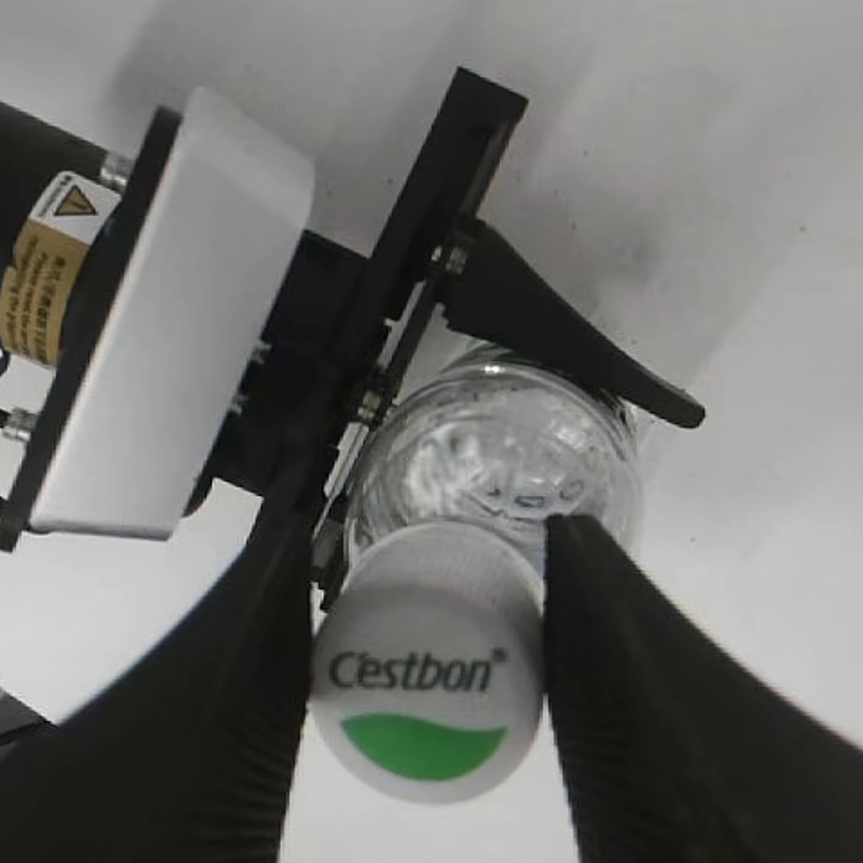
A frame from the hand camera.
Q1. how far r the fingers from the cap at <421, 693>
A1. 1.6 centimeters

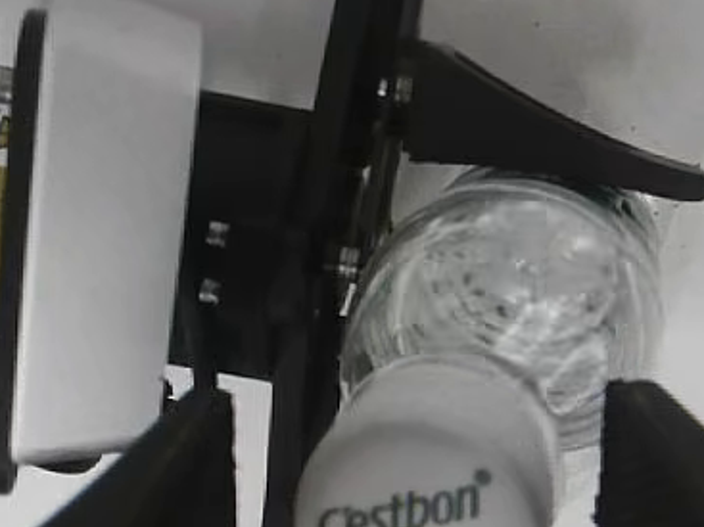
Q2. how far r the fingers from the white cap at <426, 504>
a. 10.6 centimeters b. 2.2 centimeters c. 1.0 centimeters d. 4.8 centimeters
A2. c

